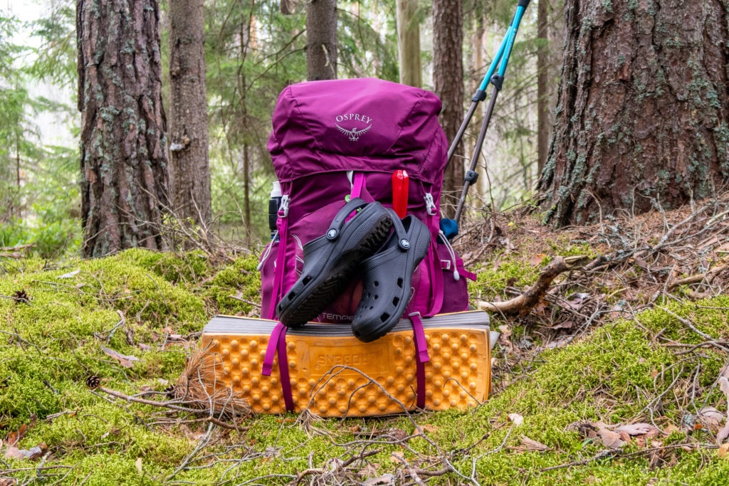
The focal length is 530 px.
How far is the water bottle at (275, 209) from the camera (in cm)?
266.4
